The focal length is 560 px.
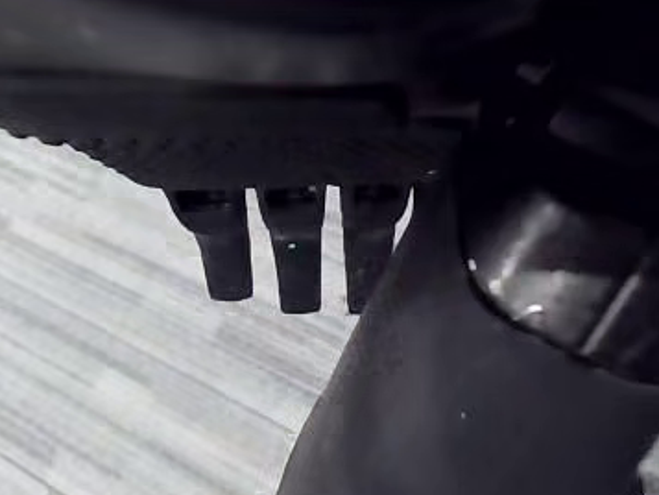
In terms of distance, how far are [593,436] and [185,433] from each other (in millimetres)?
694

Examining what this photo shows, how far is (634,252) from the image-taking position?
4.9cm

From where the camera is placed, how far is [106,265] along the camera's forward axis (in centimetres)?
78.4

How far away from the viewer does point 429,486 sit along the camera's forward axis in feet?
0.22

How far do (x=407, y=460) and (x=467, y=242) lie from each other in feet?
0.10

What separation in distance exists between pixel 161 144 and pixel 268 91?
0.078 ft

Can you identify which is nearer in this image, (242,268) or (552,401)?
(552,401)

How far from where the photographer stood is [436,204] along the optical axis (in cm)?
6.8

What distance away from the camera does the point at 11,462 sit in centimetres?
73.5

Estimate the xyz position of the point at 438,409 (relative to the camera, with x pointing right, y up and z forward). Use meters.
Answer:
(0.013, -0.020, 0.067)

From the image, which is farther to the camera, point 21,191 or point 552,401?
point 21,191

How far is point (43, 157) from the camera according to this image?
861mm

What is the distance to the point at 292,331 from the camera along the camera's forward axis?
0.69 metres

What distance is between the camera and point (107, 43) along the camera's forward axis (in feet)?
0.18

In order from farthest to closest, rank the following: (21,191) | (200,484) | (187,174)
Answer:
(21,191)
(200,484)
(187,174)

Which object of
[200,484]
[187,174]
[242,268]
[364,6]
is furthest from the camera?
[200,484]

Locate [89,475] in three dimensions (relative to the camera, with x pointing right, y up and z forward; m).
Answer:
(-0.301, -0.288, 0.702)

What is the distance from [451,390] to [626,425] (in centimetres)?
1.9

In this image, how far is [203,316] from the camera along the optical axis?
2.383ft

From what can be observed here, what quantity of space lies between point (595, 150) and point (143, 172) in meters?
0.07

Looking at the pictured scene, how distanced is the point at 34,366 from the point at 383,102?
2.721 ft

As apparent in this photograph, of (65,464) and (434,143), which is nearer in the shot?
(434,143)

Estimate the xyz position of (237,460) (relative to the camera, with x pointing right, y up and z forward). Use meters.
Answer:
(-0.111, -0.258, 0.661)
